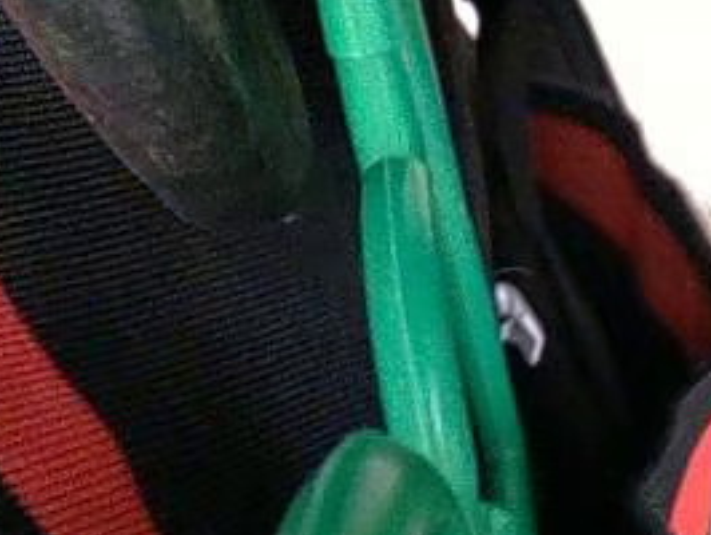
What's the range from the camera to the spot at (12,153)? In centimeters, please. 10.5 cm.
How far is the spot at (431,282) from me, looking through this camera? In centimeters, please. 8.7 cm.
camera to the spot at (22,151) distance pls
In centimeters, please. 10.5 cm.
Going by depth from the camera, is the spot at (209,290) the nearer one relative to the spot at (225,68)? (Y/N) N.
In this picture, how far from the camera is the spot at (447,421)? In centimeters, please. 8.3 cm.
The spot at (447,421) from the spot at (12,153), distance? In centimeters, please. 5.1 cm.
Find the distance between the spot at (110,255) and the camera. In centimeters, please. 10.7 cm.
